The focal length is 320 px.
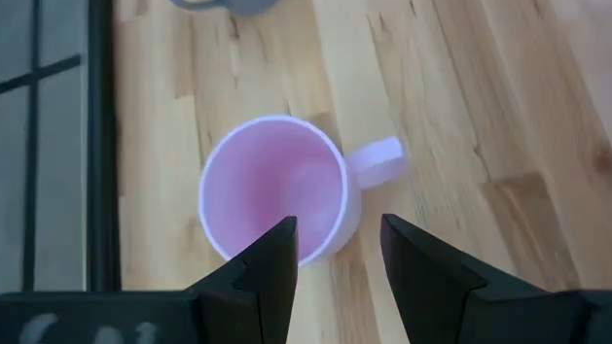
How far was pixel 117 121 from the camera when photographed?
1.086 ft

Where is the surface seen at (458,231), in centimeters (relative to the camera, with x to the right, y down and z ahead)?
(10.8, 4.2, 22.2)

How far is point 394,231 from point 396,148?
8.7 centimetres

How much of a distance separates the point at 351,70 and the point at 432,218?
0.450 ft

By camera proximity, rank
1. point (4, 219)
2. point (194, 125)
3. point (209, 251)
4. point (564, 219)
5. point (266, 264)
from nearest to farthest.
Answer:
point (266, 264), point (564, 219), point (209, 251), point (194, 125), point (4, 219)

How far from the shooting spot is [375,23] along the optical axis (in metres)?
0.270

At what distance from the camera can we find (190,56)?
0.320m

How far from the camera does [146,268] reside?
0.944 feet

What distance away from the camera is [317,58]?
0.916 ft

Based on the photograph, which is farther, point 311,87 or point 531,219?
point 311,87

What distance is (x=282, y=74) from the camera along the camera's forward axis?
0.939ft

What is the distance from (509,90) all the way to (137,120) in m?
0.336

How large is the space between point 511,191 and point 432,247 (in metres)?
0.178

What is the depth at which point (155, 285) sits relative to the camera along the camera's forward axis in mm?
282

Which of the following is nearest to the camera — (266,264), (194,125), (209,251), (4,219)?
(266,264)

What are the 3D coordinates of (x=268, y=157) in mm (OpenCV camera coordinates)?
(-25, -9, 206)

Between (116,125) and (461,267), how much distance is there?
35.8cm

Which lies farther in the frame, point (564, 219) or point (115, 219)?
point (115, 219)

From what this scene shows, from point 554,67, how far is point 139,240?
14.58 inches

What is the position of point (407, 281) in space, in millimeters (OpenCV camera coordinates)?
(27, 29, 83)

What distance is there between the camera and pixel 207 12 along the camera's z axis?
1.064 feet

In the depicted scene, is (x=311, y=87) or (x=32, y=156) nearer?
(x=311, y=87)

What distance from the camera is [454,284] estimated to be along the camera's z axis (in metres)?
0.061
